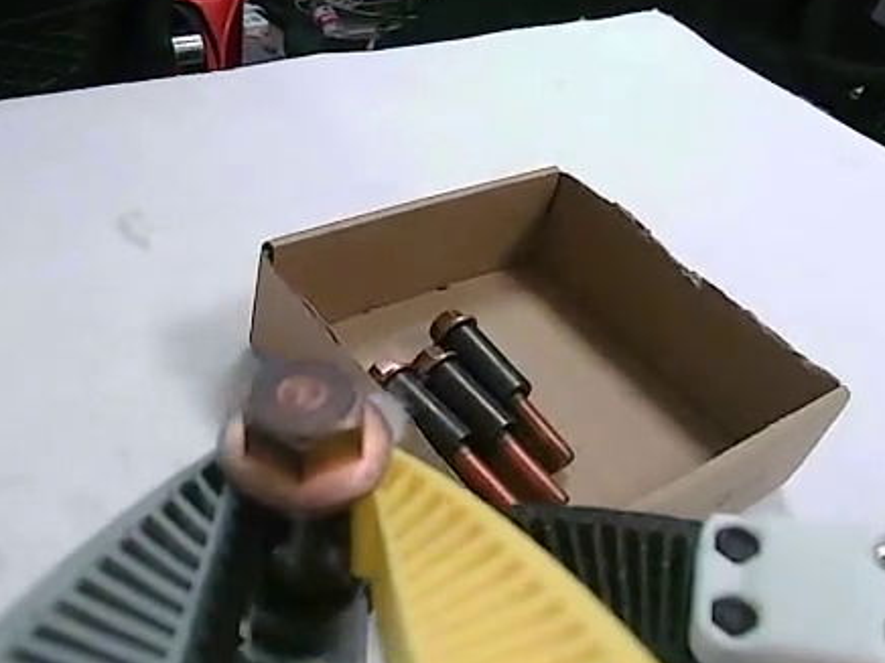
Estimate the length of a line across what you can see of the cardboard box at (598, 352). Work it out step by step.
Actual span ≈ 18.7 cm
Endpoints: (333, 224), (806, 453)
Apparent span = √((806 - 333)² + (453 - 224)²) = 526 px
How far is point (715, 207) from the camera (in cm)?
50.0
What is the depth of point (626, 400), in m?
0.37
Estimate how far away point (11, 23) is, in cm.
67.1
